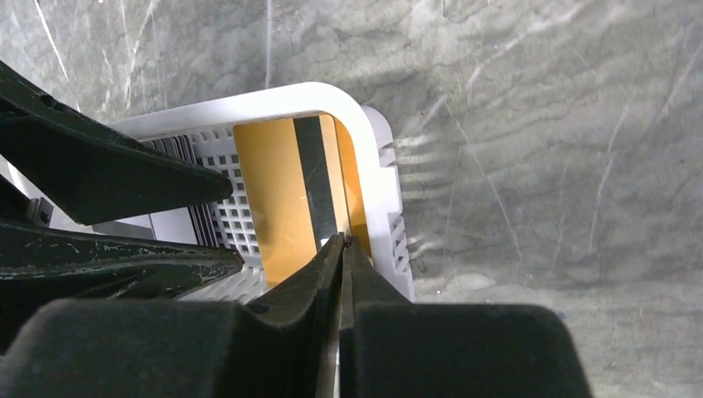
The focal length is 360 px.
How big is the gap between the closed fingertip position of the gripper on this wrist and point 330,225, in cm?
1.0

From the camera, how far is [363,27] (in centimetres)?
14.0

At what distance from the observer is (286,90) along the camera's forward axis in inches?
4.65

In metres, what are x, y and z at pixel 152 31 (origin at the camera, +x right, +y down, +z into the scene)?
(-0.112, -0.090, 0.194)

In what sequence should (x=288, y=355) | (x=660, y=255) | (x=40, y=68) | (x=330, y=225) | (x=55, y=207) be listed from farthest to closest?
1. (x=40, y=68)
2. (x=55, y=207)
3. (x=330, y=225)
4. (x=660, y=255)
5. (x=288, y=355)

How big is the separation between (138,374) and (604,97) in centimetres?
13.3

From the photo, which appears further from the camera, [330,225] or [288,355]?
[330,225]

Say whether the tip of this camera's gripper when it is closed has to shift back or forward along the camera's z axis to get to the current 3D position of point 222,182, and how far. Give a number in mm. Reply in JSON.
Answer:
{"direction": "forward", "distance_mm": 32}

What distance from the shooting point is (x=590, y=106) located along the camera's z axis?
0.113 meters

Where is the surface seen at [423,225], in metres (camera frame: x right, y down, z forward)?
(0.028, 0.012, 0.154)

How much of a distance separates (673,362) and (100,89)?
0.325 meters

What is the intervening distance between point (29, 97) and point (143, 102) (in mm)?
81

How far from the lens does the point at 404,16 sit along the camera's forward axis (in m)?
0.131

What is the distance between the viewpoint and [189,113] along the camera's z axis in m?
0.142

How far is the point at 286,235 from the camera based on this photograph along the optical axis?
0.553ft

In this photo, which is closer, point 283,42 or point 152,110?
point 283,42

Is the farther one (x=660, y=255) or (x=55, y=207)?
(x=55, y=207)

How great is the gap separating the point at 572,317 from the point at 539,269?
22 millimetres

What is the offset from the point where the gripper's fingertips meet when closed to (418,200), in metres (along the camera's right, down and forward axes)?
(0.031, -0.017, 0.002)

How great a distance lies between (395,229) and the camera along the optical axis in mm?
126

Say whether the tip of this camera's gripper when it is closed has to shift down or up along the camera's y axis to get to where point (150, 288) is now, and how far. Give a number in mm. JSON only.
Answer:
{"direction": "down", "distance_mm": 19}

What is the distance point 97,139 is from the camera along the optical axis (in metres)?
0.148

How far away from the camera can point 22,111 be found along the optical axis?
0.433ft

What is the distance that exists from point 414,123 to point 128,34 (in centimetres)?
17.8

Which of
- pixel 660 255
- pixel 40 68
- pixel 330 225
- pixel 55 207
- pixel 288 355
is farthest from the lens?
pixel 40 68

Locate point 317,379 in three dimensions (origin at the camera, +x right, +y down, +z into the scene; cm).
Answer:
(-0.8, 3.6, 7.0)

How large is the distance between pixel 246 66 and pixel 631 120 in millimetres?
156
